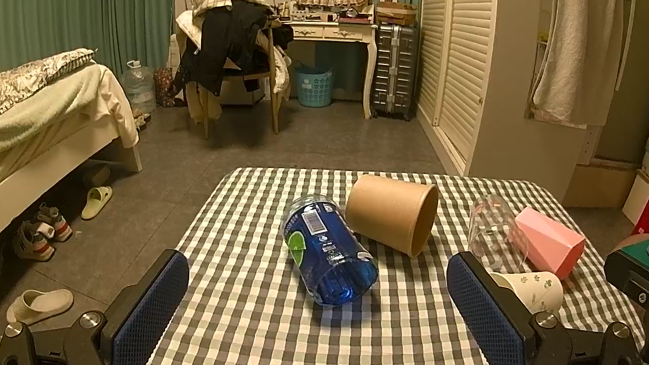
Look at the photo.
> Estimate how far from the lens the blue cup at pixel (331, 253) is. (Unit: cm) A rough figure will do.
27
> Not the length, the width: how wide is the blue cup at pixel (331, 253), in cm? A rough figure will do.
6
